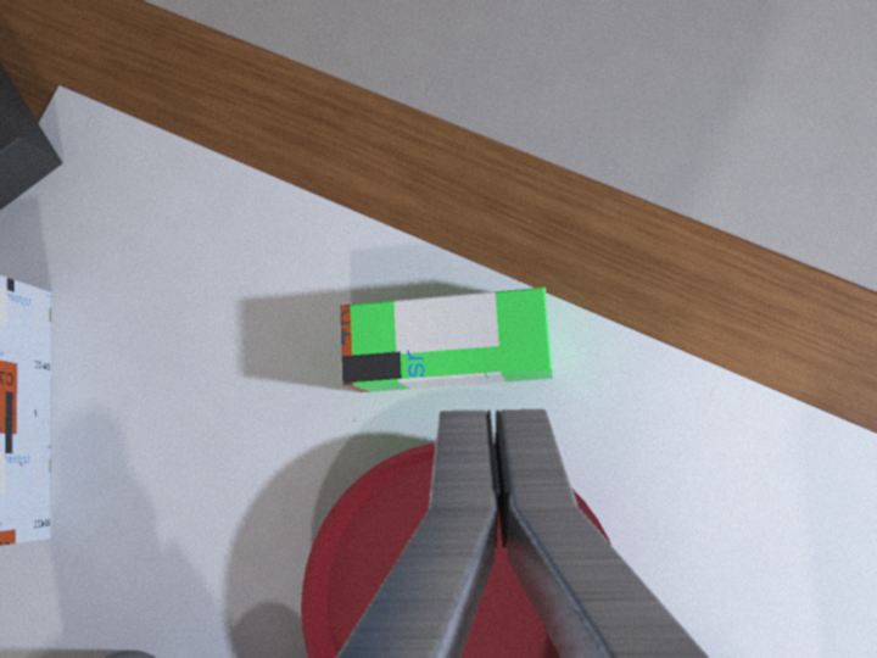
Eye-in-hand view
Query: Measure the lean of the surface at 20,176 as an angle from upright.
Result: Around 0 degrees.
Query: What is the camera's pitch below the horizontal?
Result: Around 77 degrees.
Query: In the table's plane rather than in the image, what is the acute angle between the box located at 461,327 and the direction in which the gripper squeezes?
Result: Around 2 degrees.
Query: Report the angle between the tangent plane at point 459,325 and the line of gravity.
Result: Around 90 degrees.
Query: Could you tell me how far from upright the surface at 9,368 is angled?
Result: Around 0 degrees.
